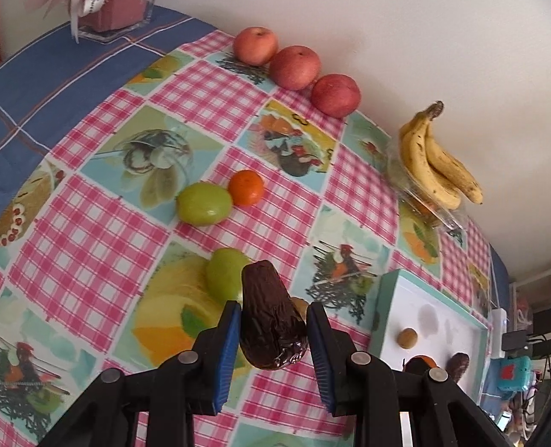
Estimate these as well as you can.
the dark brown avocado at column 271, row 322 range from camera (millimetres) = 111
the spot at pixel column 305, row 329 camera distance (millimetres) = 112
camera range to the spot at pixel column 443, row 237 (millimetres) = 411
